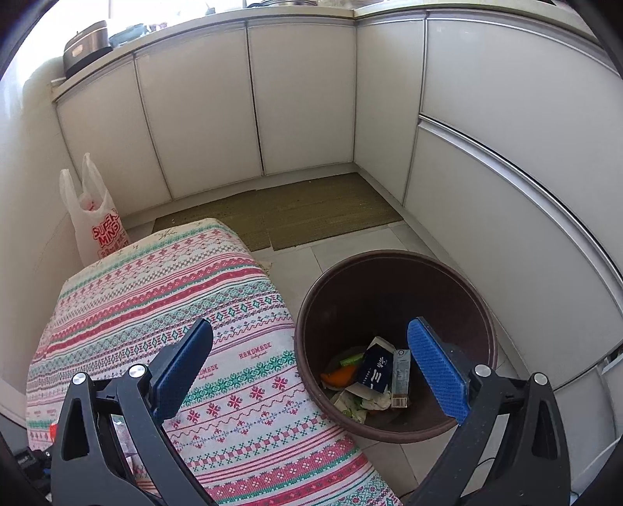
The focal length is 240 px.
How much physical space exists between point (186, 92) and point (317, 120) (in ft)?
1.693

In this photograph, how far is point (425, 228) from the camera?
2.319 feet

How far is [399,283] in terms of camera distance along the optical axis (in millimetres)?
367

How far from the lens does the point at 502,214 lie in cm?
38.7

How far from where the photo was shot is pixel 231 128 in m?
0.764

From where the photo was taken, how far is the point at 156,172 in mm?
760

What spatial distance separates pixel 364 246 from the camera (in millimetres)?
762

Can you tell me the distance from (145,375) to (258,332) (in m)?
0.230

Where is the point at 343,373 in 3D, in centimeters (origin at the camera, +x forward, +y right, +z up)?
(43.2, 6.3, -23.4)

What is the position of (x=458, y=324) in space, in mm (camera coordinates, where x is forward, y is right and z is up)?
(306, 223, -106)

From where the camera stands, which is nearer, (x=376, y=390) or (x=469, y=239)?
(x=376, y=390)

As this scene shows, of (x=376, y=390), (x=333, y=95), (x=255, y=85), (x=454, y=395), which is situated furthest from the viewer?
(x=333, y=95)

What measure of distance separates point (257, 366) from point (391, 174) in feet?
2.458

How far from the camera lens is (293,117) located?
2.659 ft

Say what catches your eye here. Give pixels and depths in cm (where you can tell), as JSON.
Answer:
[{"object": "floor", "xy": [295, 268], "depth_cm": 71.3}, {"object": "green-brown mat", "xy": [304, 210], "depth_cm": 90.1}, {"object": "dark cooker", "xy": [85, 46]}, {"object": "counter", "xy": [175, 33]}, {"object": "white bag", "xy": [97, 217]}]

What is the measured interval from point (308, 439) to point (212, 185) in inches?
37.03

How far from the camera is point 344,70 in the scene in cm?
71.6

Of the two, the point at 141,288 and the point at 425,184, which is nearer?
the point at 141,288
